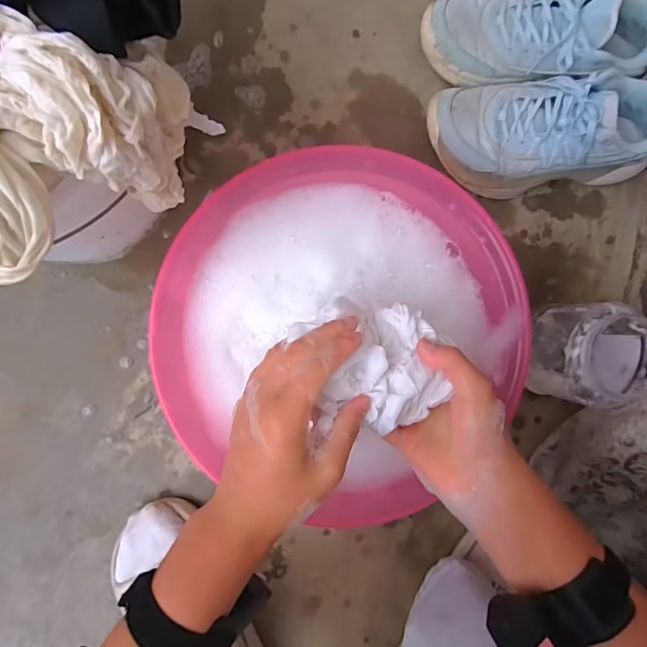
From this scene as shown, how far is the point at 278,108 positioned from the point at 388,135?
0.13m

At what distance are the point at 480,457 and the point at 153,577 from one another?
0.23 metres

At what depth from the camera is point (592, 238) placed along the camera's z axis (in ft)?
1.77

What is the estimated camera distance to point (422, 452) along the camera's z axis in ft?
1.18

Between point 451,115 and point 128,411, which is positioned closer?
point 451,115

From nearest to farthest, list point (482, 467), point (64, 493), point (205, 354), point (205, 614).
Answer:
1. point (205, 614)
2. point (482, 467)
3. point (205, 354)
4. point (64, 493)

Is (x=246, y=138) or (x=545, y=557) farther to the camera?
(x=246, y=138)

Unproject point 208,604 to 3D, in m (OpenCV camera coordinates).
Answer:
(-0.069, 0.171, 0.271)

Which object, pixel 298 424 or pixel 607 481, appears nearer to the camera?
pixel 298 424

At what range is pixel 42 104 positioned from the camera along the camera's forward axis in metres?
0.21

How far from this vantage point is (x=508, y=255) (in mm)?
405

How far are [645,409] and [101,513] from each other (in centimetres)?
57.6

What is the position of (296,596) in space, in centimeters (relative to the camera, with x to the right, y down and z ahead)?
(-3.1, 32.1, 51.8)

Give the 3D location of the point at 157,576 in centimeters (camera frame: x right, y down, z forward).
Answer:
(-10.5, 16.2, 28.7)

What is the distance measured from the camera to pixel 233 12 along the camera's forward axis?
505 millimetres

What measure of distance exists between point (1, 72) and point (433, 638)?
548 mm

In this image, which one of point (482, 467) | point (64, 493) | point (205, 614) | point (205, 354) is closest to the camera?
point (205, 614)

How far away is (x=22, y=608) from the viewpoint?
1.634ft

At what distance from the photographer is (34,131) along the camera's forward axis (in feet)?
0.73

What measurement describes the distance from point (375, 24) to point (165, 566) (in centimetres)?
57.9

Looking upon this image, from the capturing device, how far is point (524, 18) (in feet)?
1.49

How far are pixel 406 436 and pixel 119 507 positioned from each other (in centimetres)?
35.0

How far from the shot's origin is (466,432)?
1.052ft
